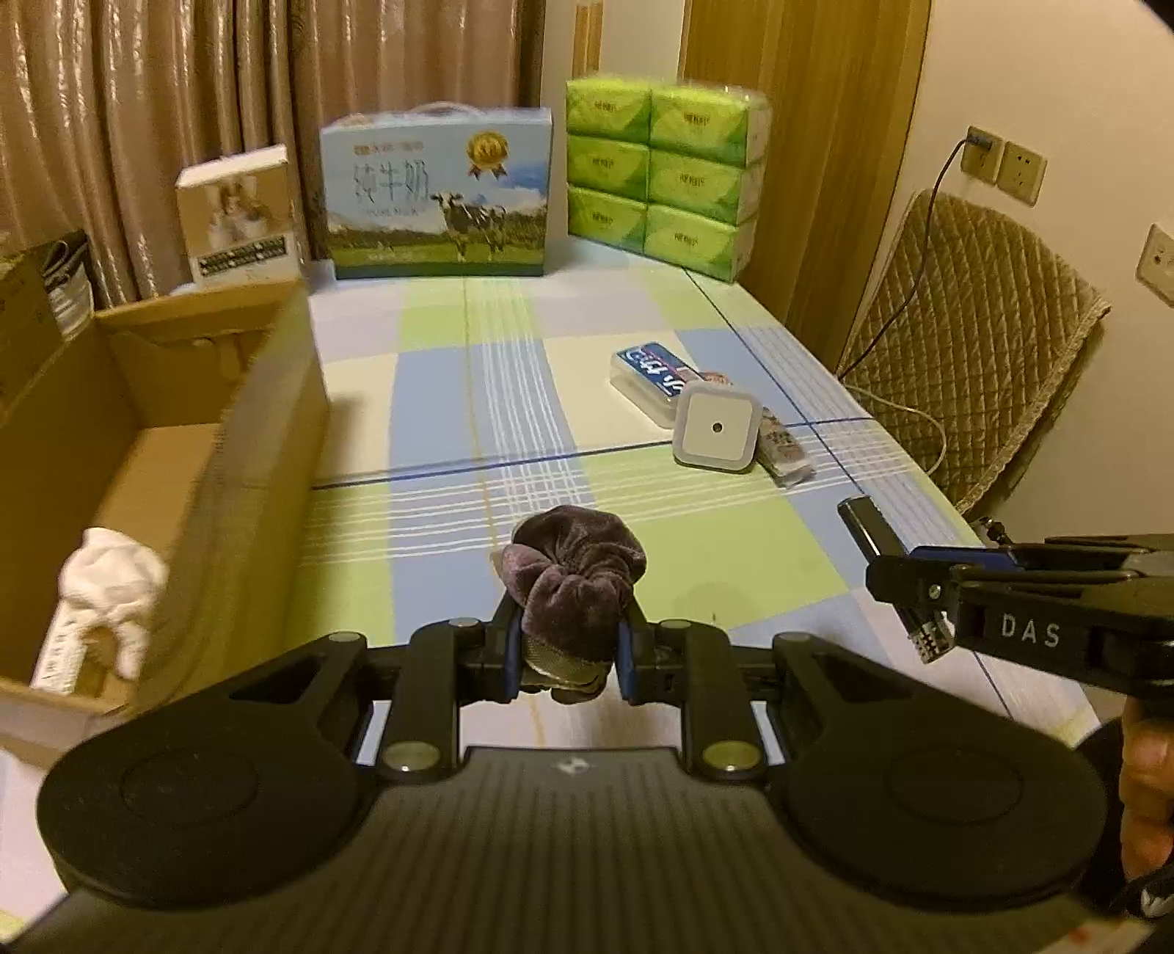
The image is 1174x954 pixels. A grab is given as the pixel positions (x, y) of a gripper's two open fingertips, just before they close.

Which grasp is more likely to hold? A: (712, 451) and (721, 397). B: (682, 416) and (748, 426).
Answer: A

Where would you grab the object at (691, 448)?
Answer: [[660, 413], [768, 430]]

